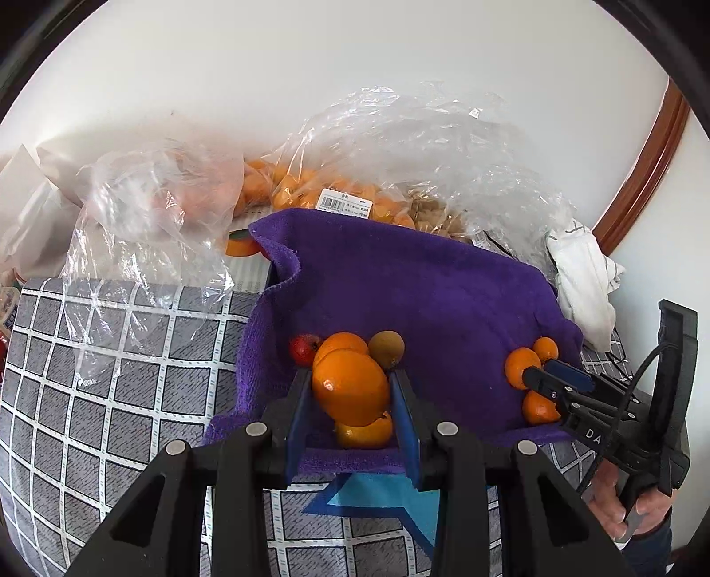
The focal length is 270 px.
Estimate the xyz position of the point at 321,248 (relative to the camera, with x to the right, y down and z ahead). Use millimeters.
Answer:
(-26, -53, 240)

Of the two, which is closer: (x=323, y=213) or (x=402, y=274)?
(x=323, y=213)

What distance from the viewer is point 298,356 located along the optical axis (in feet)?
0.567

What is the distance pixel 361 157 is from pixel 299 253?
15.0 centimetres

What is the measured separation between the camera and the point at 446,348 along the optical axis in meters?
0.226

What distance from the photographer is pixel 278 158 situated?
266 mm

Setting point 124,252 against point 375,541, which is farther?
point 124,252

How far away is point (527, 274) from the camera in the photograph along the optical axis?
0.298m

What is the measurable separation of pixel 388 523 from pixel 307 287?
7.42 inches

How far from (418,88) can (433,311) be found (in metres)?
0.281

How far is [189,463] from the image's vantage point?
0.060 meters

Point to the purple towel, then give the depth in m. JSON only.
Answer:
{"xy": [400, 289], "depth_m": 0.252}

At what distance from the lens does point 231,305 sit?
0.196 meters

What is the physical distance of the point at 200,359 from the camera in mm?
166

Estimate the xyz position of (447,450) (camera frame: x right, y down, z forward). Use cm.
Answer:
(2.7, 4.0, 6.6)

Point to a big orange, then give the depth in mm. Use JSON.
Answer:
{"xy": [351, 386], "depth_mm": 105}

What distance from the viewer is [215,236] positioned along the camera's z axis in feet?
0.621

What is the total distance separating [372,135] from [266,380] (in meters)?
0.280
